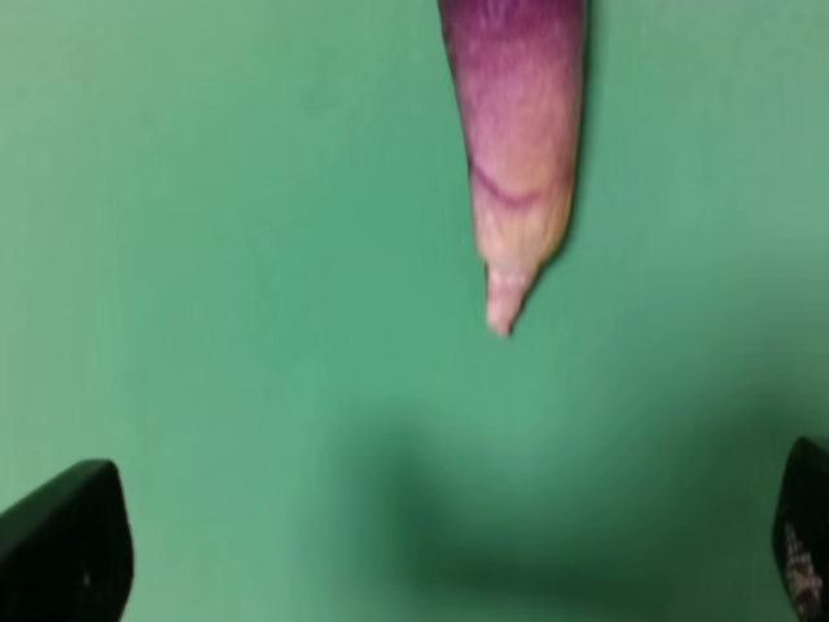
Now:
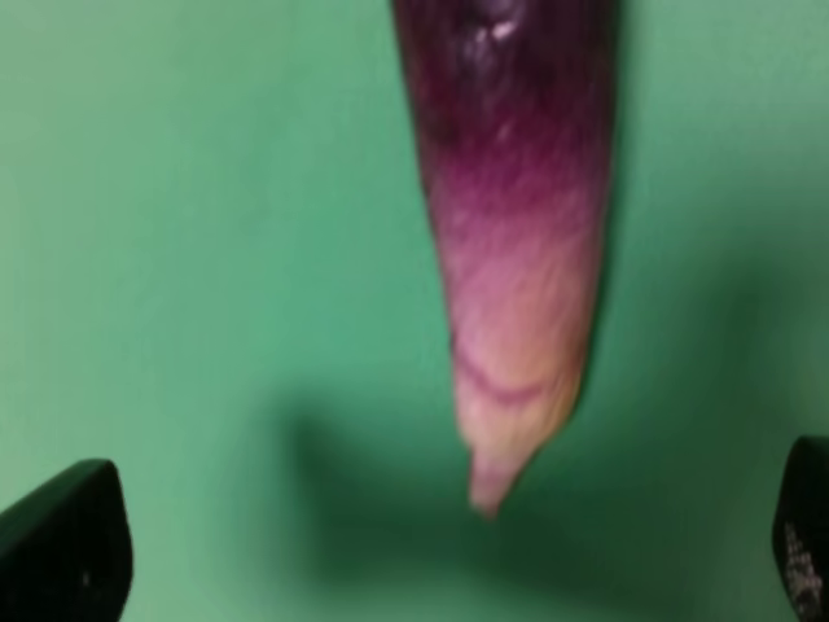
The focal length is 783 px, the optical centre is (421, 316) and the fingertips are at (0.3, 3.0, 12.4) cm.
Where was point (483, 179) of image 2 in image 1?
[490, 13]
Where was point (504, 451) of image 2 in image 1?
[513, 257]
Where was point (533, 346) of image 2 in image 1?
[532, 155]
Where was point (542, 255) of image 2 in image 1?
[535, 74]
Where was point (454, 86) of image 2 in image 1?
out of view
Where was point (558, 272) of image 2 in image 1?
[549, 90]
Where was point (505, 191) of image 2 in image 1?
[506, 20]
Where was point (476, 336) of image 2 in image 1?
[488, 152]
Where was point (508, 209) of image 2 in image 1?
[509, 35]
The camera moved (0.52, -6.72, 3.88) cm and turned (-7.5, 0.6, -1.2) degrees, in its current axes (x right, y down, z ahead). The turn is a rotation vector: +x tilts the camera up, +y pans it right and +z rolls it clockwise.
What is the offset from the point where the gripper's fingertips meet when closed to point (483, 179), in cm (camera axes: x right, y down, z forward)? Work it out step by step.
Same point in image 1: (490, 13)
Lens distortion: small
With the camera's turn undone = (490, 13) rotated by (7.5, -0.6, 1.2) degrees = (494, -110)
Disparity in y = -110 − 179 = -289 px
Pixels from centre = -110 − 316 = -426 px
Depth = (focal length × move down − pixels from centre × move ahead) ÷ disparity = (783 × (-6.72) − (-426) × 3.88) ÷ (-289) = (-5261.76 − (-1652.88)) ÷ (-289) = -3608.88 ÷ (-289) = 12.5 cm
Right of the camera = (x − centre x) × depth ÷ focal length = (483 − 421) × 12.5 ÷ 783 = 1.0 cm
Down from the camera = (y − centre y) × depth ÷ focal length = (179 − 316) × 12.5 ÷ 783 = -2.2 cm
Offset = (right, down, depth) − fingertips = (1.0, -2.2, 12.5) − (0.3, 3.0, 12.4) = (0.7, -5.2, 0.1) cm
Between the fingers? no
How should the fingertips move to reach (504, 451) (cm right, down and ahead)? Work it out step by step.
Same point in image 1: (513, 257)
Lens distortion: small
With the camera's turn undone = (513, 257) rotated by (7.5, -0.6, 1.2) degrees = (509, 154)
Disparity in y = 154 − 451 = -297 px
Pixels from centre = 154 − 316 = -162 px
Depth = (focal length × move down − pixels from centre × move ahead) ÷ disparity = (783 × (-6.72) − (-162) × 3.88) ÷ (-297) = (-5261.76 − (-628.56)) ÷ (-297) = -4633.2 ÷ (-297) = 15.6 cm
Right of the camera = (x − centre x) × depth ÷ focal length = (504 − 421) × 15.6 ÷ 783 = 1.7 cm
Down from the camera = (y − centre y) × depth ÷ focal length = (451 − 316) × 15.6 ÷ 783 = 2.7 cm
Offset = (right, down, depth) − fingertips = (1.7, 2.7, 15.6) − (0.3, 3.0, 12.4) = (1.4, -0.3, 3.2) cm
Between the fingers? no
